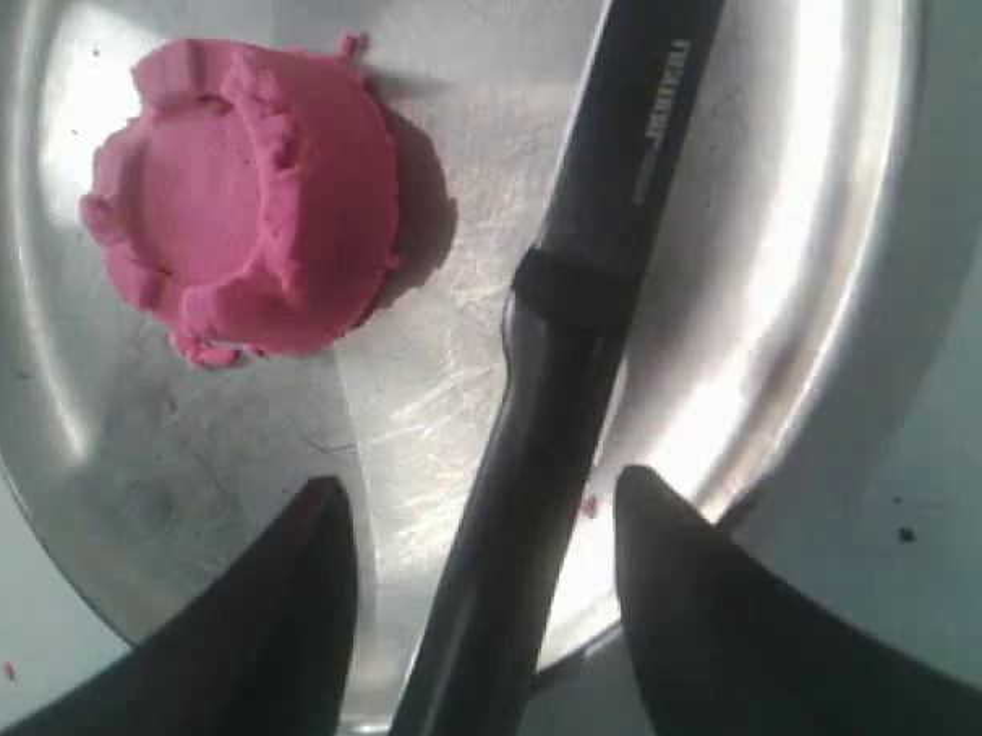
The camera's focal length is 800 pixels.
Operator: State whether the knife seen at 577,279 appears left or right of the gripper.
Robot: Right!
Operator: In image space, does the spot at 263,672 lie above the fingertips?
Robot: No.
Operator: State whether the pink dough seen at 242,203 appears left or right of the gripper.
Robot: Left!
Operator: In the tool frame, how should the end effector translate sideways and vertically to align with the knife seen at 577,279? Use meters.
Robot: Move 0.019 meters right and 0.039 meters up.
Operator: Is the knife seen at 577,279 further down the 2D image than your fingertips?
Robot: No.
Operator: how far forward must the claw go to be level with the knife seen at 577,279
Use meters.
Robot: 0.018 meters.
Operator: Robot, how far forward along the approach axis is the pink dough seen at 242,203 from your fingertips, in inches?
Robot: It's 2.4 inches.
